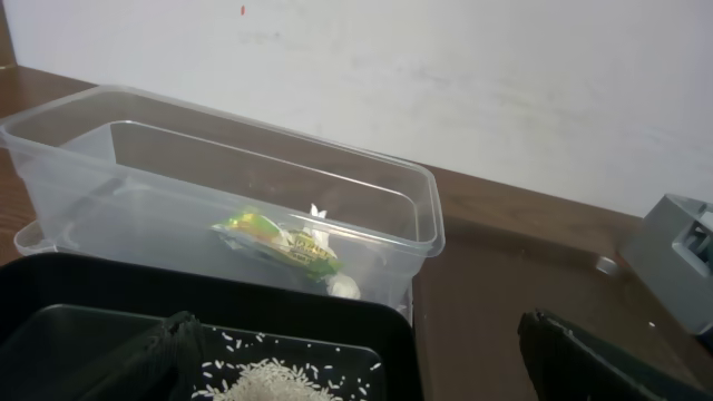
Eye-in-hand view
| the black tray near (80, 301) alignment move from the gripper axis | left by 7.8 inches and down by 4.1 inches |
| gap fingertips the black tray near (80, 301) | 10.1 inches |
